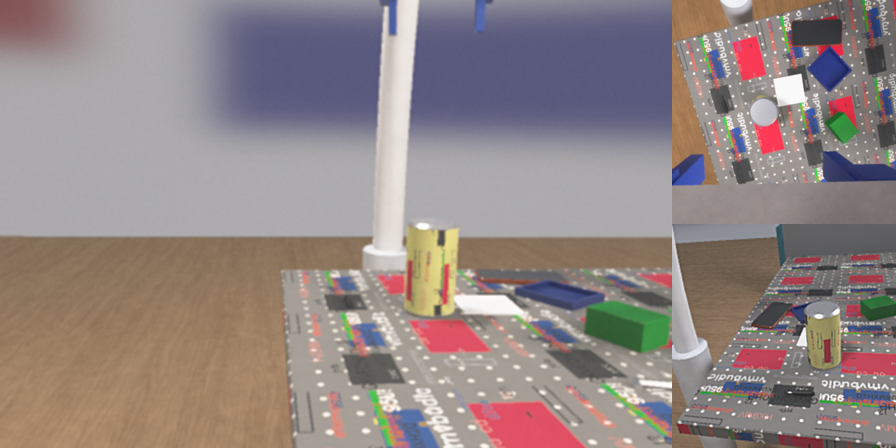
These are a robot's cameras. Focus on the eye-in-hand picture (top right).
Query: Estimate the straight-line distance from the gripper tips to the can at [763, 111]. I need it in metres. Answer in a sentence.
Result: Right now, the can at [763, 111] is 0.235 m from the gripper tips.
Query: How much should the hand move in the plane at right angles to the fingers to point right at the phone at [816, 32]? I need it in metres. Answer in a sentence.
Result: To line the gripper up with the phone at [816, 32], it should move 0.148 m to the right and 0.230 m up.
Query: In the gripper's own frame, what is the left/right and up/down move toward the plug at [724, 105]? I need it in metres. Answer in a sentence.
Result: Depth aside, aligning with the plug at [724, 105] needs a move of 0.108 m to the left and 0.030 m up.
